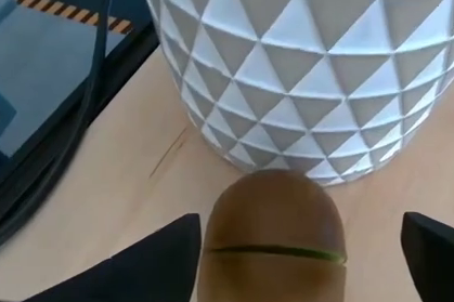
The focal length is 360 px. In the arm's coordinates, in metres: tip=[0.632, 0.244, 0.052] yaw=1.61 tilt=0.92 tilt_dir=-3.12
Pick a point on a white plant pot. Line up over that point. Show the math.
White plant pot: at (325, 60)
Where the gripper would land: (306, 232)
Offset right in the image ~ 0.003 m
Offset up in the image ~ 0.033 m
Image right, in the arm's axes = (cos(yaw), sin(yaw)) = (cos(1.61), sin(1.61)) = (-0.039, 0.999)
Image up, in the arm's axes = (-sin(yaw), cos(yaw)) = (-0.999, -0.039)
Move = offset right * image right + offset up * image up = 0.003 * (-0.039, 0.999) + 0.033 * (-0.999, -0.039) = (-0.033, 0.002) m
Goal = tip + move = (0.632, 0.244) + (-0.033, 0.002) = (0.599, 0.246) m
Length of the move = sqrt((-0.033)**2 + 0.002**2) = 0.033 m
Lined up before the move (within 0.02 m)? 0.033 >= 0.02, so no
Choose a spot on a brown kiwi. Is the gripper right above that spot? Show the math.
Brown kiwi: at (271, 259)
Where the gripper would land: (306, 232)
Offset right in the image ~ -0.011 m
Offset up in the image ~ -0.009 m
Image right, in the arm's axes = (cos(yaw), sin(yaw)) = (cos(1.61), sin(1.61)) = (-0.039, 0.999)
Image up, in the arm's axes = (-sin(yaw), cos(yaw)) = (-0.999, -0.039)
Move = offset right * image right + offset up * image up = -0.011 * (-0.039, 0.999) + (-0.009) * (-0.999, -0.039) = (0.009, -0.011) m
Goal = tip + move = (0.632, 0.244) + (0.009, -0.011) = (0.641, 0.233) m
Length of the move = sqrt(0.009**2 + (-0.011)**2) = 0.014 m
Lined up (within 0.02 m)? 0.014 < 0.02, so yes
